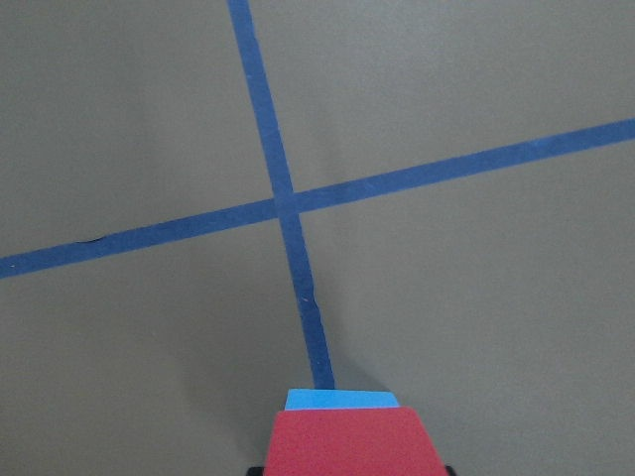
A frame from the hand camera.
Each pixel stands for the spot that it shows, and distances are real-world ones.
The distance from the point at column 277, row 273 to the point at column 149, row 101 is 0.106 m.
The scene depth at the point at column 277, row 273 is 0.225 m.
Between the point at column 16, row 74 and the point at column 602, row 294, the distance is 0.308 m.
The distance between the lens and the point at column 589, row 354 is 0.222 m.
